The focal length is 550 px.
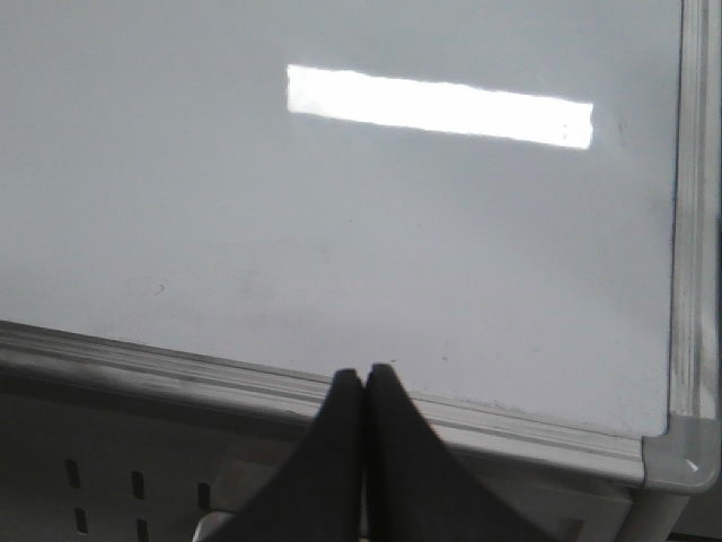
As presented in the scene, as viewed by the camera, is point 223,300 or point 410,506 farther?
point 223,300

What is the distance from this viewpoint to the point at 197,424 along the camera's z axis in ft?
0.926

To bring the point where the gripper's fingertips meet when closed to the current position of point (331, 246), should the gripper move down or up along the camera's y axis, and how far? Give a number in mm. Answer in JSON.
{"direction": "up", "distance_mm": 37}

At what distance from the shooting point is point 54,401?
278 mm

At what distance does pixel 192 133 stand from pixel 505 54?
151mm

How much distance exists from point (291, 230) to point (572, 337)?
5.11 inches

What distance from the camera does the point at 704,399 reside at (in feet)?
0.751

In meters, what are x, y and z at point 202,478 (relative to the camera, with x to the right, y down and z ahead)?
(-0.092, 0.123, 0.314)

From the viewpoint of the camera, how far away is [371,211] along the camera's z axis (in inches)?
9.76

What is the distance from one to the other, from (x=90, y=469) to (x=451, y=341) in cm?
22.9

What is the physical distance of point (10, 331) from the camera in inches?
9.35

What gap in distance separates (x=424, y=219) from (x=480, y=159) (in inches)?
1.50

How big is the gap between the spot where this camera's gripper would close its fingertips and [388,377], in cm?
1.3

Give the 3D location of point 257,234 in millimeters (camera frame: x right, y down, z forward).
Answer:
(-48, -11, 246)

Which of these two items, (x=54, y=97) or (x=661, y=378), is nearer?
(x=661, y=378)

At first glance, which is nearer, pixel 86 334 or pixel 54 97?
pixel 86 334

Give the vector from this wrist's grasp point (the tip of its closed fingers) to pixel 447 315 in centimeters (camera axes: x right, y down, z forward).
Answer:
(3.5, -0.8, 12.1)

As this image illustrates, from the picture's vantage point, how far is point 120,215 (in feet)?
0.815

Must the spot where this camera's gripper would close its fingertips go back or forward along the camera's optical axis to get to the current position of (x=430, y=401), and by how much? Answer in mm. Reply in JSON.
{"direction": "forward", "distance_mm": 113}

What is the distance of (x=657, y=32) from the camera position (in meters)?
0.264

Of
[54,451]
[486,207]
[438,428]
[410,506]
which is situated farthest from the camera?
[54,451]

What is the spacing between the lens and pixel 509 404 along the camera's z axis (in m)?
0.231

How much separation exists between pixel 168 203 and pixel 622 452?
21.9 cm

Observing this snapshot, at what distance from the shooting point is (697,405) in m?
0.229

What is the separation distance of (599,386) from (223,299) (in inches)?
6.44

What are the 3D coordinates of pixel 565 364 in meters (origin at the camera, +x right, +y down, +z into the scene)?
(0.084, 0.044, 0.234)

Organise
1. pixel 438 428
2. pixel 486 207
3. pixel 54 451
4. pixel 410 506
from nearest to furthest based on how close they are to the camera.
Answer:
pixel 410 506 → pixel 438 428 → pixel 486 207 → pixel 54 451
